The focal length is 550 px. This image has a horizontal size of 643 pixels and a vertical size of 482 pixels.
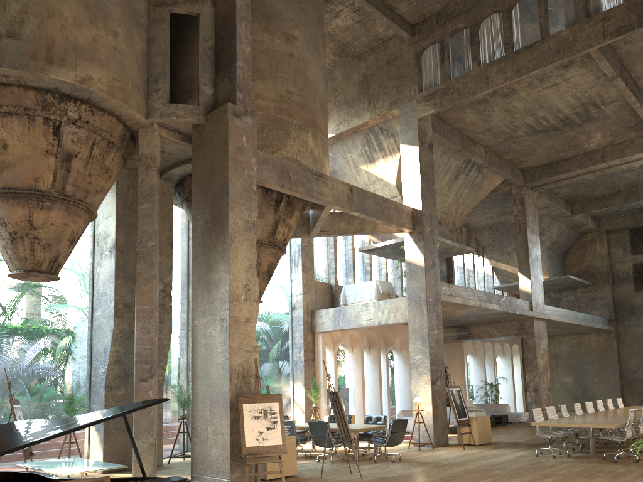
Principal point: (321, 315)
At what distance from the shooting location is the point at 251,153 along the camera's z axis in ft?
31.7

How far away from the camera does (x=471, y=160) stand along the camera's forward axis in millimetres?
18850

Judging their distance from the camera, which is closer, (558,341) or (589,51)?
(589,51)

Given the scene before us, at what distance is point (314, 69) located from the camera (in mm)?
12697

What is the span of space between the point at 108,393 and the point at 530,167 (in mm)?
16547

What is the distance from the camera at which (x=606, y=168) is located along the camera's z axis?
1916 cm

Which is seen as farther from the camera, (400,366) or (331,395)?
(400,366)

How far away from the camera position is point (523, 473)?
9.81 meters

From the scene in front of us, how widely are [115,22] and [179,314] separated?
4139 cm

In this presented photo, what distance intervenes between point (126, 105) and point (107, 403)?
228 inches

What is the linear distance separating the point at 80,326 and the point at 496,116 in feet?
127

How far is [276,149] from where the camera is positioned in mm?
11647

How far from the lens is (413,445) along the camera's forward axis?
14.7 metres

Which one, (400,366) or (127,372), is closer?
(127,372)

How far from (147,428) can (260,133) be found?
20.9 ft

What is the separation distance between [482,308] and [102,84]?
1218 cm

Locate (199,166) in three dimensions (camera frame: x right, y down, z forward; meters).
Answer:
(-2.17, -2.66, 9.84)

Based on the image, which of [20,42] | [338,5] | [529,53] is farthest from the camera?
[338,5]

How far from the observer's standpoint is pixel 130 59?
9318 millimetres

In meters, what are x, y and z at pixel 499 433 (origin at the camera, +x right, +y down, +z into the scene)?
(5.60, 3.71, 17.36)

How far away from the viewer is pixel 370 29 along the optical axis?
15.6 meters

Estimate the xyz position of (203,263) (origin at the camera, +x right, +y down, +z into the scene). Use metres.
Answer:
(-2.05, -0.90, 9.55)

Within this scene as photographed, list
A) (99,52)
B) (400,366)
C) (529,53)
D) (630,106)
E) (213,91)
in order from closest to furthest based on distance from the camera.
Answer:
(99,52) → (213,91) → (529,53) → (630,106) → (400,366)
